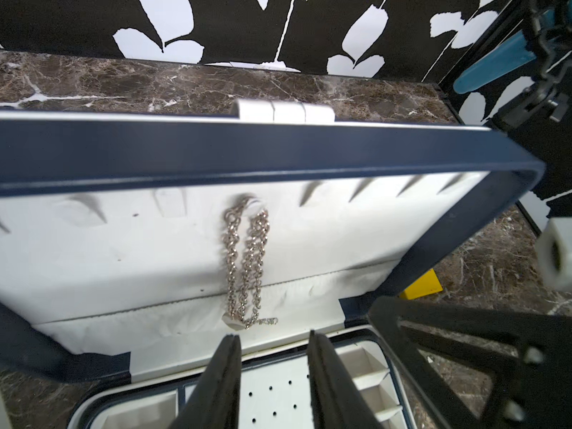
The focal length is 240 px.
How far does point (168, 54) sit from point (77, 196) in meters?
0.453

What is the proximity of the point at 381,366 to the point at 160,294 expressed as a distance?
0.187 metres

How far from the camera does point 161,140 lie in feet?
0.221

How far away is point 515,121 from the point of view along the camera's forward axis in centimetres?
23.7

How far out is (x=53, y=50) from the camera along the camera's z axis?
353mm

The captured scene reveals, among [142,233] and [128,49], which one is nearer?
[142,233]

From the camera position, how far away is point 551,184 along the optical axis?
0.504 metres

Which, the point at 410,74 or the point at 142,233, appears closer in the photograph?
the point at 142,233

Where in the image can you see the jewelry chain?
(246, 260)

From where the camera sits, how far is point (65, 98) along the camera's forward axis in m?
0.307

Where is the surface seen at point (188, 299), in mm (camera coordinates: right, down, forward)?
(-58, 46, 139)

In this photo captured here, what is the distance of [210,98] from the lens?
0.379 m

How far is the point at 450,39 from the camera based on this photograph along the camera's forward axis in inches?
21.37

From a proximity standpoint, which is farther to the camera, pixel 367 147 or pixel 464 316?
pixel 464 316

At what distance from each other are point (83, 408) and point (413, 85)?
72.4cm

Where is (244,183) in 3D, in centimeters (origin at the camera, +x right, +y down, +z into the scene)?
(-1.3, -0.9, 7.1)

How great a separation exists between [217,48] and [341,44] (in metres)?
0.247

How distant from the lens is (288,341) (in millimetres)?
196
